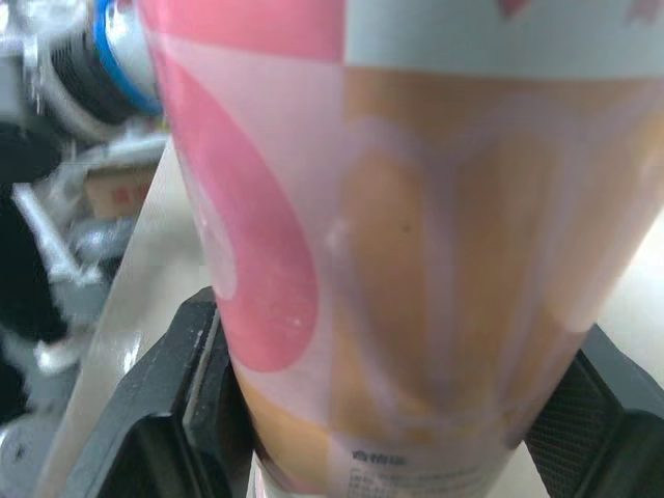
**Which is nearer to the camera, would you say: the surface at (x=101, y=63) or the surface at (x=587, y=433)?**
surface at (x=587, y=433)

**What's the distance from my viewpoint to the surface at (x=149, y=362)? I need it in centimetres. Digits only.**
6.1

**For this image, is the surface at (x=121, y=80) less than 31 cm away from the camera? (Y/N)**
Y.

**Need depth of the surface at (x=307, y=162) from the camera. I need it in centimetres. Digits only.**
4.5

**How much distance separates the camera from the surface at (x=604, y=146)? I need it in centimetres. Digits only.**
4.3

**dist the surface at (x=587, y=433) to the surface at (x=101, y=63)? I need it in centimetres. Digits only.**
24.2

